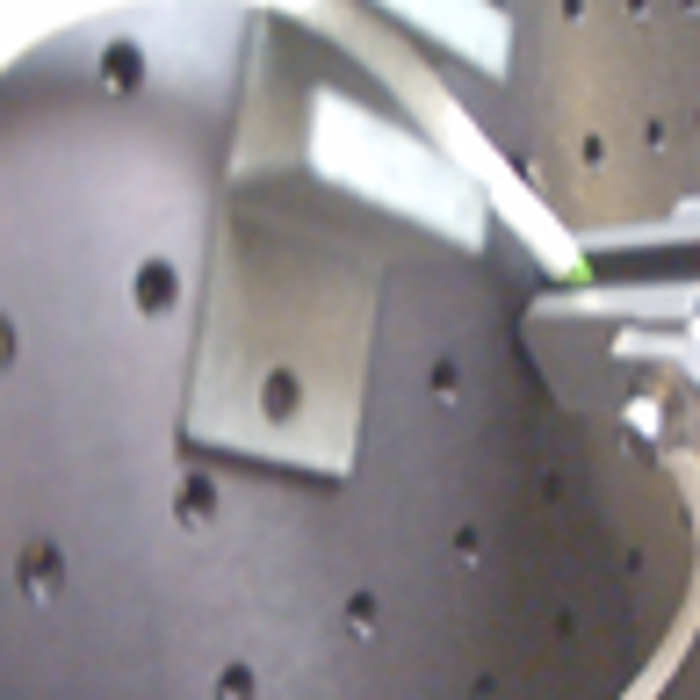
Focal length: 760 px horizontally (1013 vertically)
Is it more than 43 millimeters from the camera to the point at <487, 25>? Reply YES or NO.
YES.

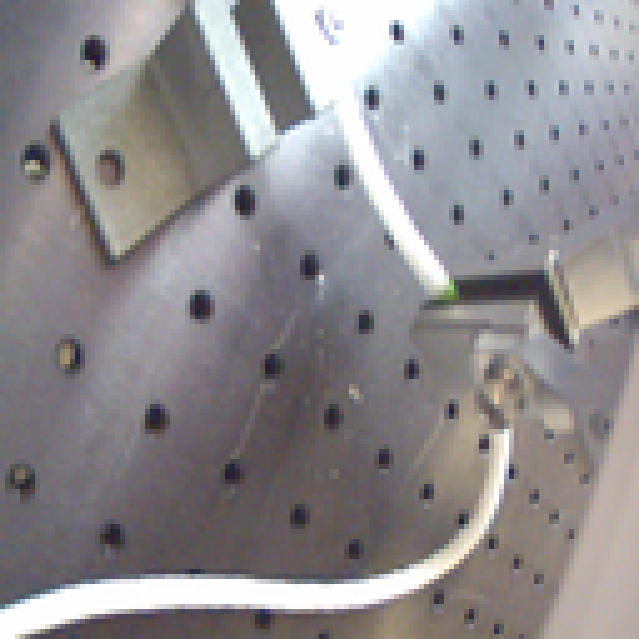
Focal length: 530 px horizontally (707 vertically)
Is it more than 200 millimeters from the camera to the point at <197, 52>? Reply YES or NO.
NO.

